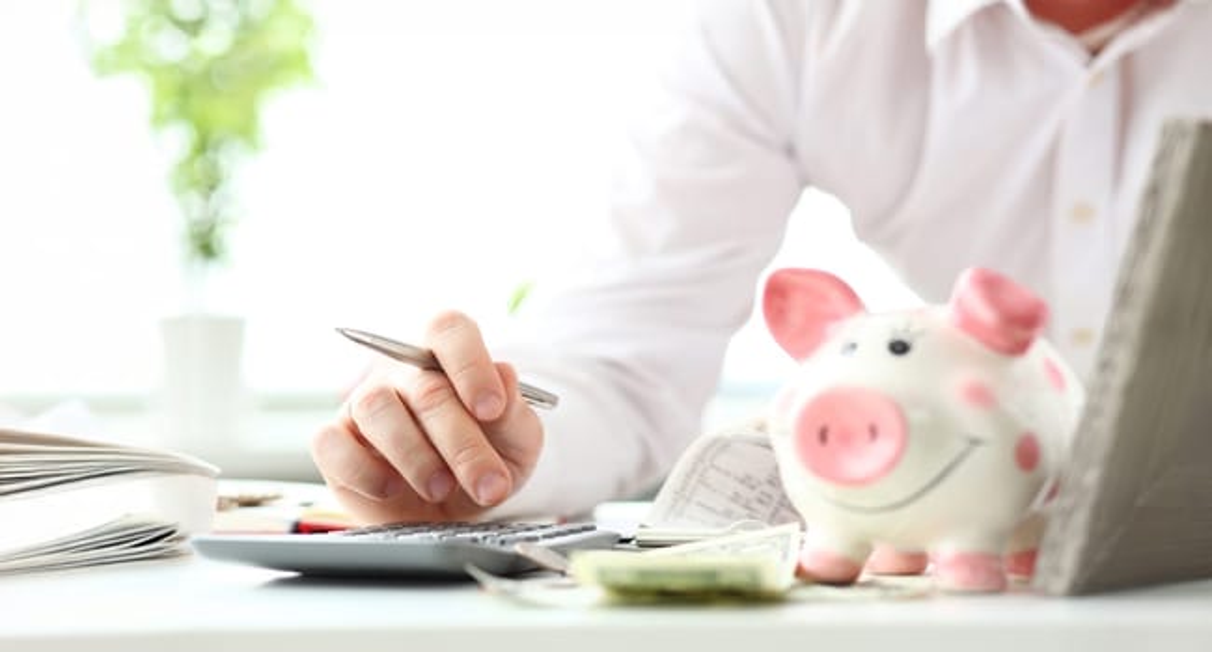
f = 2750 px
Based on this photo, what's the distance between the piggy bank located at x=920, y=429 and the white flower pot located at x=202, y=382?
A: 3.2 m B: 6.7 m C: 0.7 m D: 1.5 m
D
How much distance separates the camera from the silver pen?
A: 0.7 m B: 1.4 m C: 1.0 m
B
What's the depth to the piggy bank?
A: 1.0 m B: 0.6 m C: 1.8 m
A
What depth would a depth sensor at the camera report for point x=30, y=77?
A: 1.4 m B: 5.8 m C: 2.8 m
C
